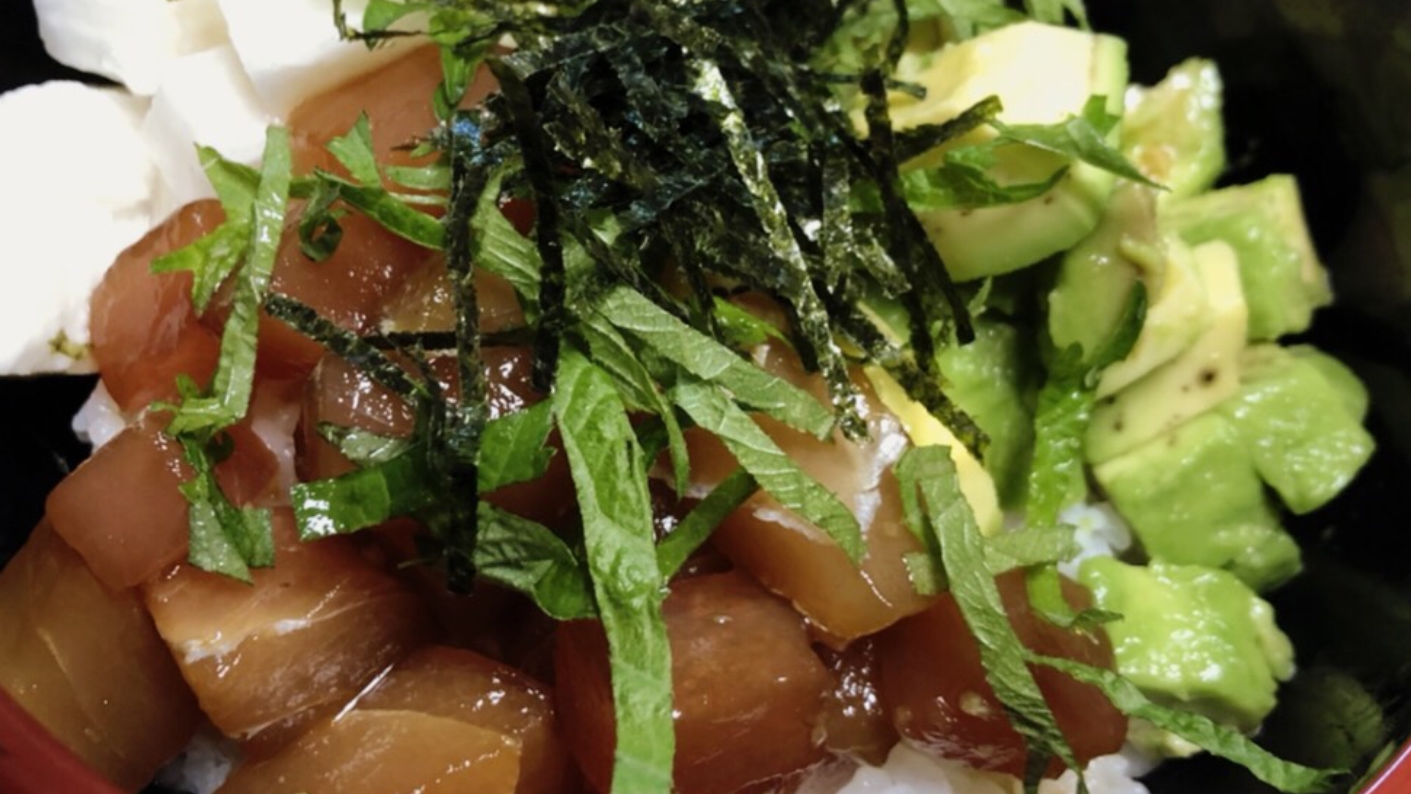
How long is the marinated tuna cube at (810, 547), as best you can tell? 2.5 centimetres
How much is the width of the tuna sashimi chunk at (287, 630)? 2.0 centimetres
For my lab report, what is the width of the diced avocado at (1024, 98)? 2.1 centimetres
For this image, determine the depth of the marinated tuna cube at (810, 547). 17.5 centimetres
